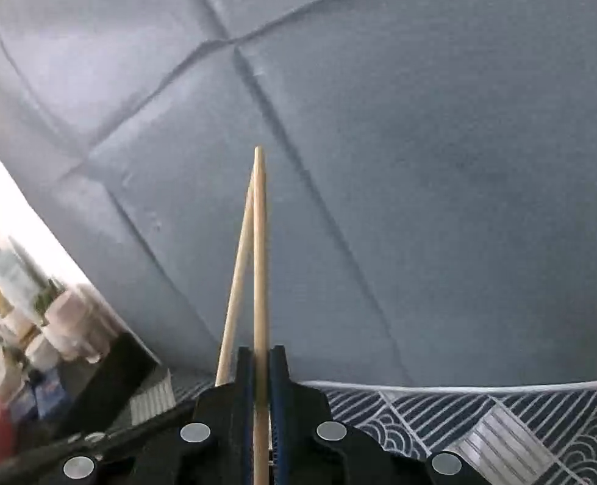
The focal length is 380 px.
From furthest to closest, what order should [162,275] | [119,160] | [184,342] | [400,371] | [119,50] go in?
[184,342] > [162,275] > [400,371] > [119,160] > [119,50]

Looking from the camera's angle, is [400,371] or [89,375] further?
[89,375]

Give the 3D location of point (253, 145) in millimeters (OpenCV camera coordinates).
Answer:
(-26, -58, 217)

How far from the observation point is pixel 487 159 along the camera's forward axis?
16.8 cm

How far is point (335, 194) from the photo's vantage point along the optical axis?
21.8 centimetres

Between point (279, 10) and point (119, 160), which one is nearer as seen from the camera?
point (279, 10)

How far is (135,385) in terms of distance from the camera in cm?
49.4

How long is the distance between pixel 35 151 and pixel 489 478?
51.3 centimetres

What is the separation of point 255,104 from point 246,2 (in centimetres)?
5.9

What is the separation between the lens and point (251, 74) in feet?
0.611

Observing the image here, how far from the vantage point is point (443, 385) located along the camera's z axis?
30.3 cm

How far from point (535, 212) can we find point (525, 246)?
24 millimetres

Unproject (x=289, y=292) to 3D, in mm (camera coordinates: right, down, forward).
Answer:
(-6, 39, 293)

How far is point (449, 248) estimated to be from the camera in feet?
0.690

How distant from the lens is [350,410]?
33.4 cm

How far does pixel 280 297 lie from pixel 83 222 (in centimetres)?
23.3

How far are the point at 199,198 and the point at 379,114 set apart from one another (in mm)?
145

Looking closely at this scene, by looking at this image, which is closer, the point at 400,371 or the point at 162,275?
the point at 400,371

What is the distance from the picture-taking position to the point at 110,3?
180mm

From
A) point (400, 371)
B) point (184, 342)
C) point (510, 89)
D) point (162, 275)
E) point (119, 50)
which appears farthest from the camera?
point (184, 342)

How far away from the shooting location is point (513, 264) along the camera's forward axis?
197 millimetres

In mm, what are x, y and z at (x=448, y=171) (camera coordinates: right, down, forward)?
(78, -37, 181)

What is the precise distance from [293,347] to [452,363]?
5.85 inches
